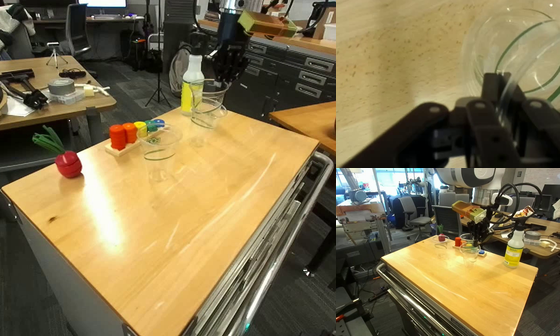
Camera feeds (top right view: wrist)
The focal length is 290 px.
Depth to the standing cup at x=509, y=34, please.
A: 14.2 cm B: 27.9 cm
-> B
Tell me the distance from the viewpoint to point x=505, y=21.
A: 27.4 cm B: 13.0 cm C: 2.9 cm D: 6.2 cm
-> A
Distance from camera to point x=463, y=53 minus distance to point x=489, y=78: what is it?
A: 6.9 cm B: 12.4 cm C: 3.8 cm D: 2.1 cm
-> B
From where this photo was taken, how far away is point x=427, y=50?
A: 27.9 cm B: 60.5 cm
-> A
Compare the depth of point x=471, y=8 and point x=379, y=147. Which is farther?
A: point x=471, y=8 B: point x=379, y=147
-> A
